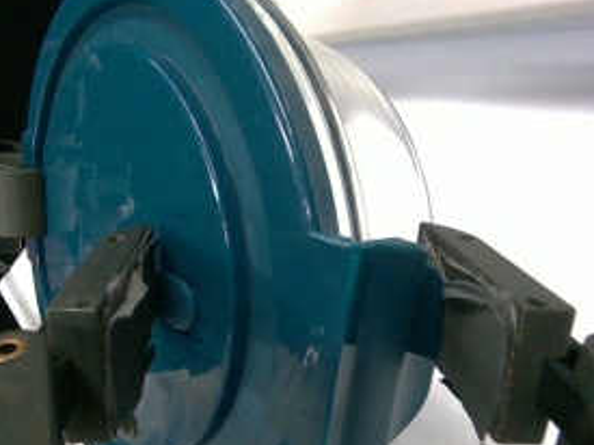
Quick sanity check: the spot at column 493, row 1 more than 0.1 m out from the camera? -> yes
am i right that the spot at column 344, row 1 is further from camera than the spot at column 74, row 141 -> yes
how far apart the spot at column 344, row 1 and the spot at column 96, row 214
No need to be exact. -> approx 0.25 m
Estimate the camera's range to the spot at column 387, row 368. No need to be exact. -> It's roughly 0.08 m from the lens.
